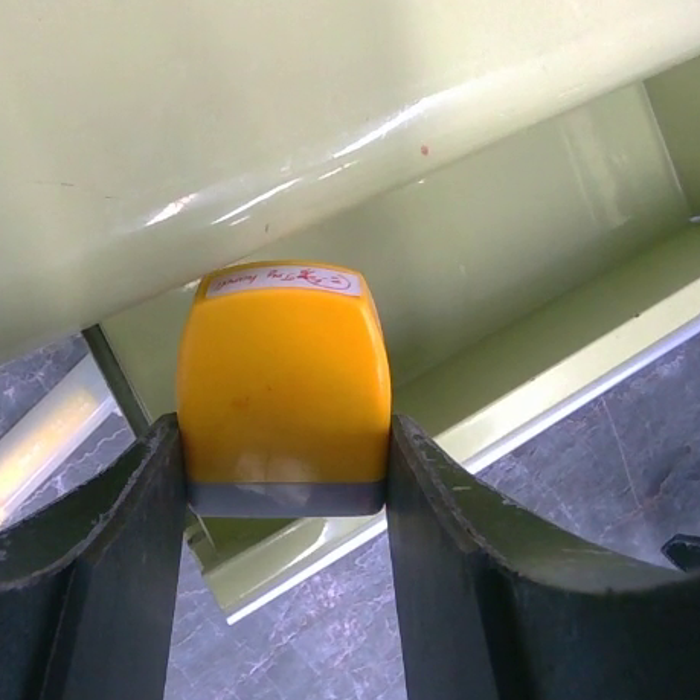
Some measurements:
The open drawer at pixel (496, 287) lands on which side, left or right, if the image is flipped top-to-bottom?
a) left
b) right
b
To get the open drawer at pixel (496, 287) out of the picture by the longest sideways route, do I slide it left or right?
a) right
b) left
b
